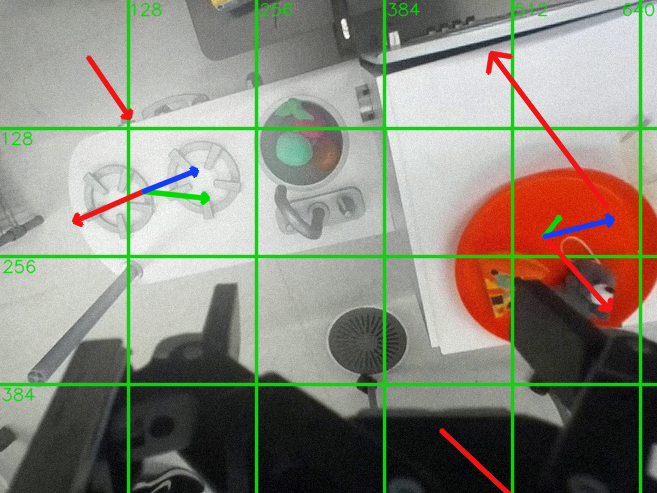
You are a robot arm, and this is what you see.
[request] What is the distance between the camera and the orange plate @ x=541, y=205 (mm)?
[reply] 496
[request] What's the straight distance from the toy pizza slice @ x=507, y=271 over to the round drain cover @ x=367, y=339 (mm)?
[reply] 1056
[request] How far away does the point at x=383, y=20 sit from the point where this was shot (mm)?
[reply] 642
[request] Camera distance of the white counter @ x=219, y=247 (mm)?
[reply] 952
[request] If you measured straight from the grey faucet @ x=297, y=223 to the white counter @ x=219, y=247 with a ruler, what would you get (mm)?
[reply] 269
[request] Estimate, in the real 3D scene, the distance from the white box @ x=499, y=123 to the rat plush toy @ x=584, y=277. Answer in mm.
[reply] 166
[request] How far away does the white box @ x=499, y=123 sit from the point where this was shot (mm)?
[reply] 478
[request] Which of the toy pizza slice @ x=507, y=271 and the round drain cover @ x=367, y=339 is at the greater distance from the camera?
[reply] round drain cover
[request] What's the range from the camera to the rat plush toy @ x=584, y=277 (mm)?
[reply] 496
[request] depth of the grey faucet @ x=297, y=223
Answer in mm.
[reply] 742
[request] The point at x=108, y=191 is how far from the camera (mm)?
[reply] 907
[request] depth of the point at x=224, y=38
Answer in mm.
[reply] 561
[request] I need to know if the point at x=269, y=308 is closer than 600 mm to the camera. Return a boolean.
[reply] False
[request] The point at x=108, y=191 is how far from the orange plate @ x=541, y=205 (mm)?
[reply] 741
